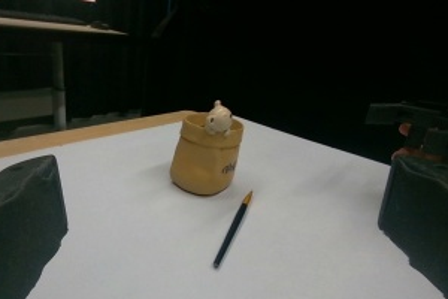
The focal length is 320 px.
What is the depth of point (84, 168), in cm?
39.8
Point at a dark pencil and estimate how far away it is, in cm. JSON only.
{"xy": [232, 229], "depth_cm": 31.6}
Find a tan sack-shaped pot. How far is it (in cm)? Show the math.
Position in the image: (205, 156)
Edges: (196, 195), (219, 102)
Apparent size = sqrt((219 - 196)^2 + (195 - 102)^2) = 96 px
True size: about 10.6 cm
Depth = focal length * true size / apparent size = 320 * 10.6 / 96 = 35.3 cm
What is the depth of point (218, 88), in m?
1.236
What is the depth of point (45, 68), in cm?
192.0
